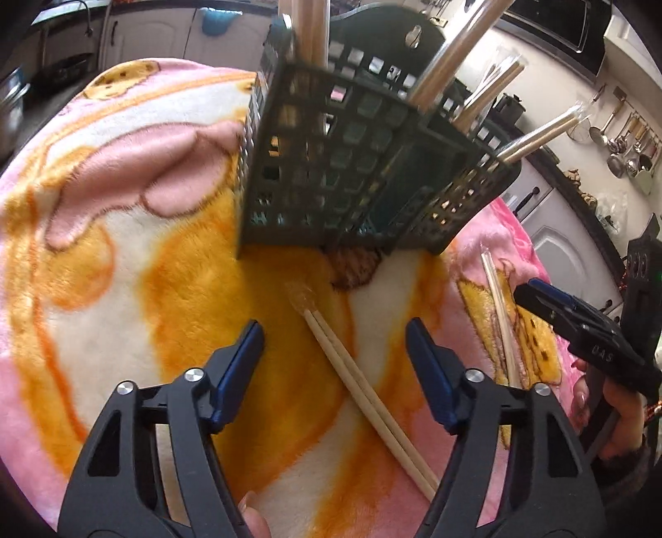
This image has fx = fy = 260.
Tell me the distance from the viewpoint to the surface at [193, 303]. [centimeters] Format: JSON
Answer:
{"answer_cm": 11.2}
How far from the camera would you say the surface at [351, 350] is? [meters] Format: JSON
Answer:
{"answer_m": 0.131}
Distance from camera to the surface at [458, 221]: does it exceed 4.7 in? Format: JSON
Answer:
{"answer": true}
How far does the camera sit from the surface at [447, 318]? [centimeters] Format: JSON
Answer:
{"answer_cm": 17.5}
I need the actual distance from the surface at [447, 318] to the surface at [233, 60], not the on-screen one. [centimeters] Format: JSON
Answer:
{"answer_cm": 133.6}
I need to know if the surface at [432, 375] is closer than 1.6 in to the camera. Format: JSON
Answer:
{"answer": false}
